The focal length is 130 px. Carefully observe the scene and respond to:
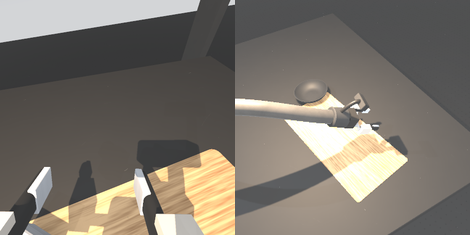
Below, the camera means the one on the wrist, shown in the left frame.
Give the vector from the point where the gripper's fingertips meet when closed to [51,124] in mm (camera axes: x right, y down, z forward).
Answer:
(-115, -42, 145)

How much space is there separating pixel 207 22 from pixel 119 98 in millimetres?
1048

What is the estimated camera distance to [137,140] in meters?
0.23

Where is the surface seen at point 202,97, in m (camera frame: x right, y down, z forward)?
(0.180, -0.043, 0.299)

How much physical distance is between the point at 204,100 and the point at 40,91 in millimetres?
397

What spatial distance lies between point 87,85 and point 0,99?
0.786 ft

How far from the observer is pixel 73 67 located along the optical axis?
2.27 meters

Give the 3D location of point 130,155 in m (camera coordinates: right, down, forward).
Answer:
(0.019, 0.061, 0.216)

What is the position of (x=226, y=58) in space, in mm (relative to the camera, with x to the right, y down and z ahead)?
(1632, -891, 2142)

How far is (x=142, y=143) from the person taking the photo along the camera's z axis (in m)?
0.23

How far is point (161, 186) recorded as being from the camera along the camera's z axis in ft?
0.60

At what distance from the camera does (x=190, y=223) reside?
7.5cm

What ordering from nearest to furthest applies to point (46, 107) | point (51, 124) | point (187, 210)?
1. point (187, 210)
2. point (51, 124)
3. point (46, 107)

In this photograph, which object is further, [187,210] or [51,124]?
[51,124]

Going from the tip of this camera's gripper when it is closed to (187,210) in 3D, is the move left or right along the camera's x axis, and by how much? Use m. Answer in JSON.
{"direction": "right", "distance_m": 0.106}

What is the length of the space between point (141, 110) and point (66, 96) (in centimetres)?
18.7

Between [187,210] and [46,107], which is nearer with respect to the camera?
[187,210]

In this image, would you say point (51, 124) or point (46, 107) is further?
point (46, 107)

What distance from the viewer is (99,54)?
8.312 ft

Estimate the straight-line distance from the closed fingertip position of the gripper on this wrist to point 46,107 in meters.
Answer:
0.25

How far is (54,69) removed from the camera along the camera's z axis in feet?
7.44

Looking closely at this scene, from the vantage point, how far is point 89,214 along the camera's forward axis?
6.47 inches

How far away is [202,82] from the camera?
33.2 centimetres

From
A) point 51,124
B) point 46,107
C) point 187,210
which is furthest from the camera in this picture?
point 46,107

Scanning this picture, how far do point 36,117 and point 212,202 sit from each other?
1.088 ft

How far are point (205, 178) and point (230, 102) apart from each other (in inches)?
7.13
